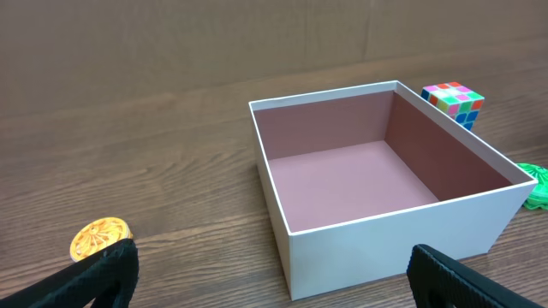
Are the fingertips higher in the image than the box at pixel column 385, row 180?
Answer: no
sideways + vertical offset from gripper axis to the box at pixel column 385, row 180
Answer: 13.5 cm right / 10.3 cm down
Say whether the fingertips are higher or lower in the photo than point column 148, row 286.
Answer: higher
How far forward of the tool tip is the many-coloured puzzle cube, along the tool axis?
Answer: 29.6 cm
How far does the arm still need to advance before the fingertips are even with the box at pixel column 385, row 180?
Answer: 21.7 cm
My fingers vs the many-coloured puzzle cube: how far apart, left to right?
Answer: 24.4 cm right
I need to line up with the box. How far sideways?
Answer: 13.5 cm right
